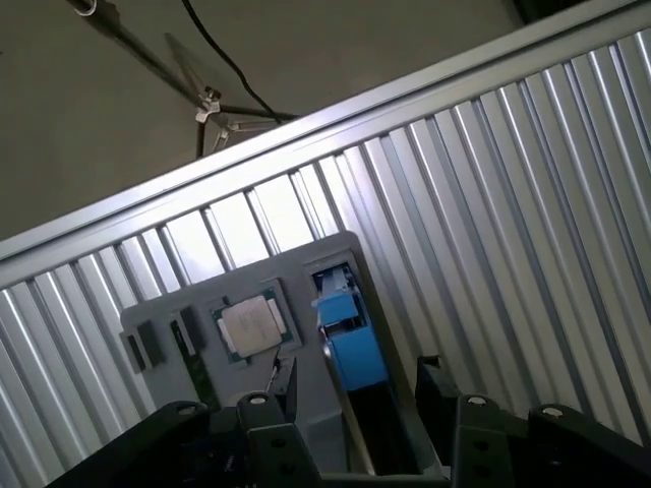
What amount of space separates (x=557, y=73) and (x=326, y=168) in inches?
8.10

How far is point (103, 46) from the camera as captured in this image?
1.07m

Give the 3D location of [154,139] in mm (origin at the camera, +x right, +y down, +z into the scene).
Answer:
(-471, -290, 1076)

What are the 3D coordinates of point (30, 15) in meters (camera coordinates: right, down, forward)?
(-0.799, -0.620, 1.063)

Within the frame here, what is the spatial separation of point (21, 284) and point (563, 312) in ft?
1.50

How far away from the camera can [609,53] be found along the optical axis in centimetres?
32.4

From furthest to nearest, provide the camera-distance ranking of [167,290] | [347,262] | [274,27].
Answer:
[274,27]
[167,290]
[347,262]

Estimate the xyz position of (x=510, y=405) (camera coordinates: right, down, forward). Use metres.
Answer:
(0.158, 0.138, 0.342)

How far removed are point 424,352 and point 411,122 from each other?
0.633ft

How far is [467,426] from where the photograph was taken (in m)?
0.09

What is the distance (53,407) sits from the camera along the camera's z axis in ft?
1.11

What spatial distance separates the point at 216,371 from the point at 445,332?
195 mm

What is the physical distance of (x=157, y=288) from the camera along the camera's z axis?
0.33 m

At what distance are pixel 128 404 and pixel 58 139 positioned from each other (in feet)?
3.39

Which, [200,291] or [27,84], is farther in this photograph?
[27,84]

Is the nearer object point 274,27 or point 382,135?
point 382,135

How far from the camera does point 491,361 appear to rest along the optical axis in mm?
340

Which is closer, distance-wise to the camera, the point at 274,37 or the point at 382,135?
the point at 382,135

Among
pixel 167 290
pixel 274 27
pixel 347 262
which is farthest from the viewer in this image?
pixel 274 27

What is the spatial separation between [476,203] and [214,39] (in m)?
0.99

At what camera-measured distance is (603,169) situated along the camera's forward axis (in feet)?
1.08

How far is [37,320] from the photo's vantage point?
333mm

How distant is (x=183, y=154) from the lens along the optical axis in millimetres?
1074
